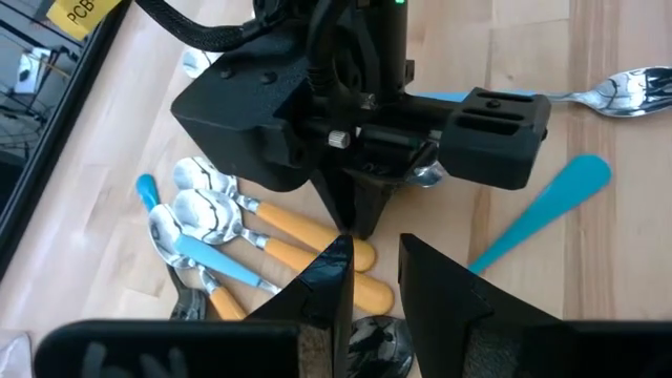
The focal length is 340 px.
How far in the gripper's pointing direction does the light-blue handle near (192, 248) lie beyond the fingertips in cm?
14 centimetres
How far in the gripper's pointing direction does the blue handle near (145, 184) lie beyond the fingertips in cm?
22 centimetres
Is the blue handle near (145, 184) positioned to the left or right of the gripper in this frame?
left
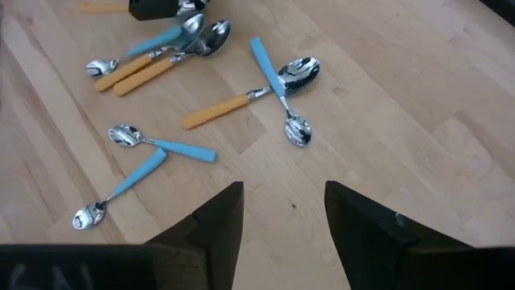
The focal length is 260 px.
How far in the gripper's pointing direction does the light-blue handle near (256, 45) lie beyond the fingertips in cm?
27 centimetres
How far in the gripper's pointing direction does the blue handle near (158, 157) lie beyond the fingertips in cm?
22 centimetres
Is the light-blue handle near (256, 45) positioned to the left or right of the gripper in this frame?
left
